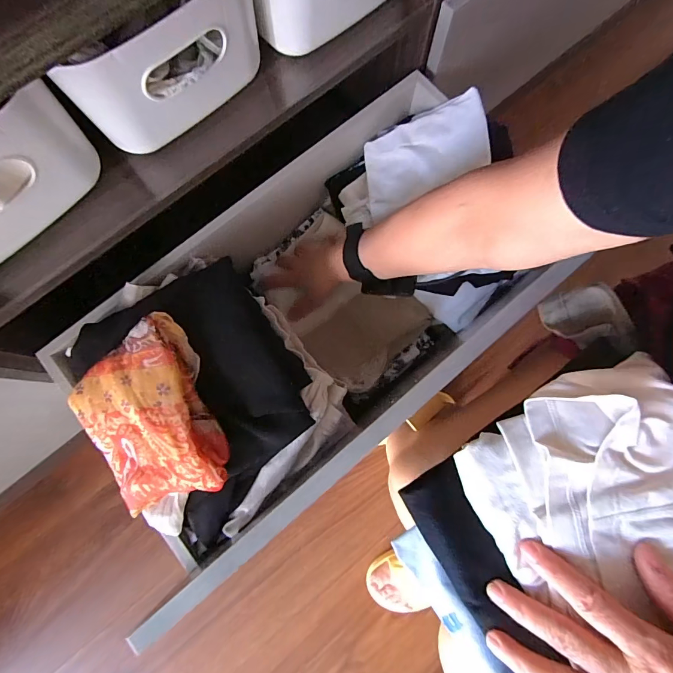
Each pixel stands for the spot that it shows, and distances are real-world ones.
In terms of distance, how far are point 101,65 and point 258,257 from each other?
32.0cm

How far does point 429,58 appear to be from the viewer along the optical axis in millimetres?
492

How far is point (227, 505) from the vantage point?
1.216 feet

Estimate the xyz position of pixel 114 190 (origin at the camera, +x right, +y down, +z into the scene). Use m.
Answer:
(-0.234, -0.154, 0.393)

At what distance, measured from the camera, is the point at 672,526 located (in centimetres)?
23.2

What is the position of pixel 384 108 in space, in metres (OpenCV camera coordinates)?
(0.064, -0.304, 0.499)

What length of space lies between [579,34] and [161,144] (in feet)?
2.784

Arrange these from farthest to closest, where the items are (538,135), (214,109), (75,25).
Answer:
(538,135) → (214,109) → (75,25)

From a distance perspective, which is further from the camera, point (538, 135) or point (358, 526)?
point (538, 135)

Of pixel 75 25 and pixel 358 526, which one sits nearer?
pixel 75 25

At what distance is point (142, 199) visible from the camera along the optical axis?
40.8 centimetres

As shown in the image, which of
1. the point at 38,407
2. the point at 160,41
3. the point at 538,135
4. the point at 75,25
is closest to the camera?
the point at 75,25

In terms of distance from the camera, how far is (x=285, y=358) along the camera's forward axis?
1.236ft

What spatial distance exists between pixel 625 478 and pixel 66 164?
1.658 feet

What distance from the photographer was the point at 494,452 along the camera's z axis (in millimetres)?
252

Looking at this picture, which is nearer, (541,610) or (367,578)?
(541,610)

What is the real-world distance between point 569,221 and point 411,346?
0.317 metres

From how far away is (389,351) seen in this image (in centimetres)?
54.3

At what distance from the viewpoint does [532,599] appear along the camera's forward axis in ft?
0.793

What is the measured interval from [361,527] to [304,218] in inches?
21.93

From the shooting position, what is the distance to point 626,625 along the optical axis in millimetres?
210

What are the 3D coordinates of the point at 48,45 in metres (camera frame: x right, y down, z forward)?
(-0.164, -0.166, 0.213)

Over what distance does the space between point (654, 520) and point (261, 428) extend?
299 millimetres
